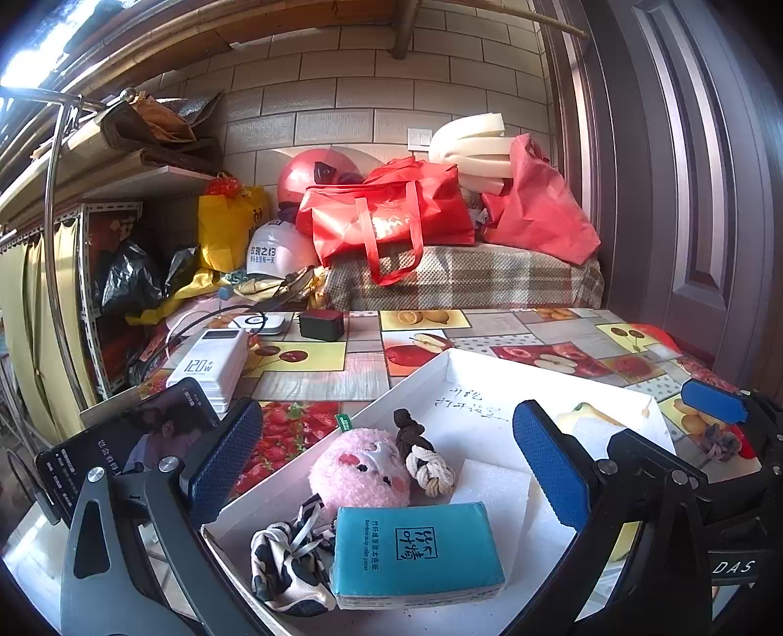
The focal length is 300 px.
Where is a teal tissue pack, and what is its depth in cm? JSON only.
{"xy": [416, 553], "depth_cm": 9.9}
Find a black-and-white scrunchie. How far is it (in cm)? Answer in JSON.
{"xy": [289, 563], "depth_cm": 9.5}
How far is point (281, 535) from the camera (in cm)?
11.0
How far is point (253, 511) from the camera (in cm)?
13.0
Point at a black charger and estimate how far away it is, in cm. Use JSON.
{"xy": [321, 324], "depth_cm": 45.4}
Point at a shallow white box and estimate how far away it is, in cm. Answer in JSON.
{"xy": [443, 365], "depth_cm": 32.6}
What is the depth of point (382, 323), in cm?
52.5
